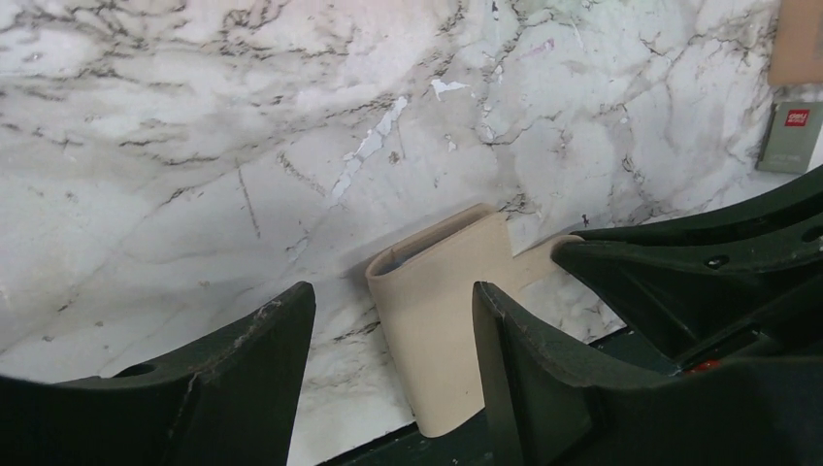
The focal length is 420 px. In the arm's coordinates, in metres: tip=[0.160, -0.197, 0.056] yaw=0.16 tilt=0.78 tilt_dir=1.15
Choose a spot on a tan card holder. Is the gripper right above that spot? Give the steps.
Tan card holder: at (424, 272)
Going straight down, the gripper lands at: (348, 257)
Error right in the image ≈ 0.028 m
Error up in the image ≈ -0.007 m
Image right, in the arm's axes = (cos(yaw), sin(yaw)) = (cos(0.16), sin(0.16)) = (0.987, 0.159)
Image up, in the arm's axes = (-sin(yaw), cos(yaw)) = (-0.159, 0.987)
Move = error right × image right + error up × image up = 0.028 × (0.987, 0.159) + (-0.007) × (-0.159, 0.987) = (0.029, -0.002) m
Goal = tip + move = (0.160, -0.197) + (0.029, -0.002) = (0.189, -0.199) m
Distance to move = √(0.029² + (-0.002)²) = 0.029 m
Lined up (within 0.02 m)? 0.029 ≥ 0.02, so no
